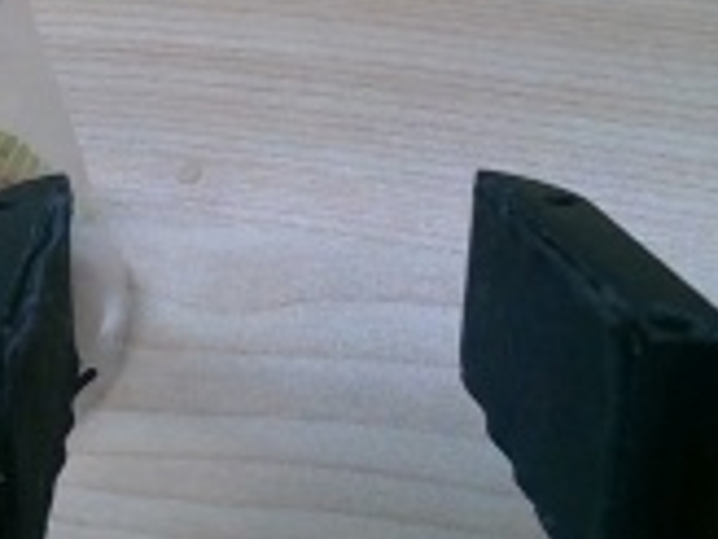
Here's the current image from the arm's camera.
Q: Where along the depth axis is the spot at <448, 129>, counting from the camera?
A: The depth is 7.5 in.
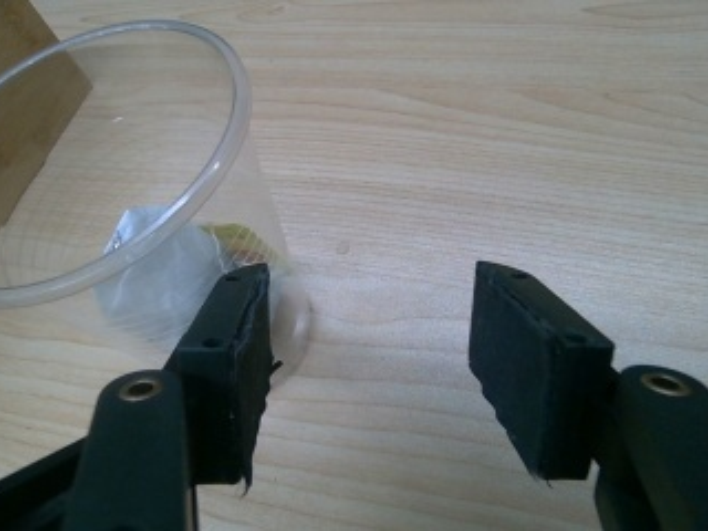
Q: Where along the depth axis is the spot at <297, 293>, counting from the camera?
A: The depth is 6.8 in.
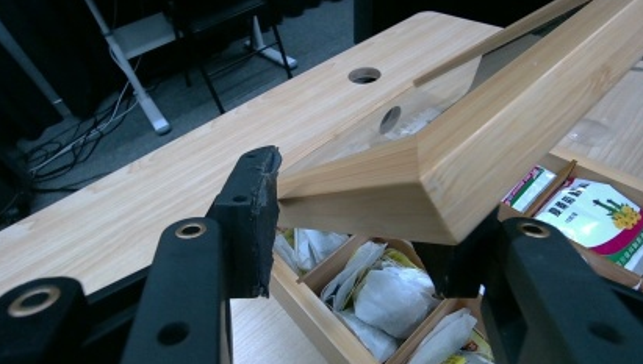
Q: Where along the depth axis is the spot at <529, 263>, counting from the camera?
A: The depth is 2.6 in.
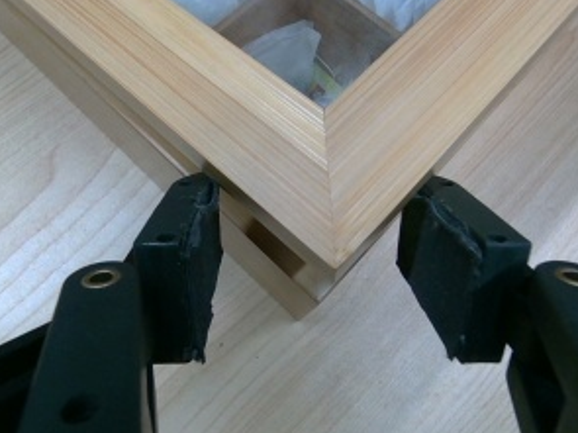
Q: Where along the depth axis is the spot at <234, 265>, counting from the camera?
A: The depth is 7.3 in.
